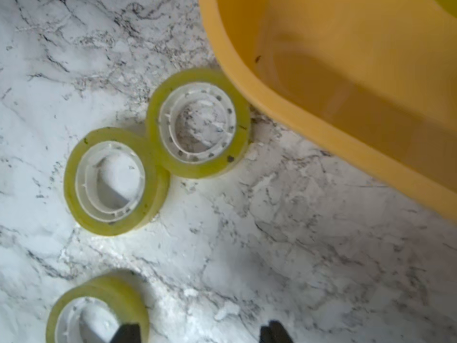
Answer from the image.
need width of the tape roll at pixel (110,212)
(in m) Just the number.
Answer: 0.048
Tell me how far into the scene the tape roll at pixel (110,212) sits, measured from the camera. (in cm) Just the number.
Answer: 15.7
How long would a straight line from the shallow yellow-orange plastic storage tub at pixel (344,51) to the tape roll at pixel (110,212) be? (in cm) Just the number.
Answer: 13.2
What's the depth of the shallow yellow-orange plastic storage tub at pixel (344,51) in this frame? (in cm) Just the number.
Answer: 15.3
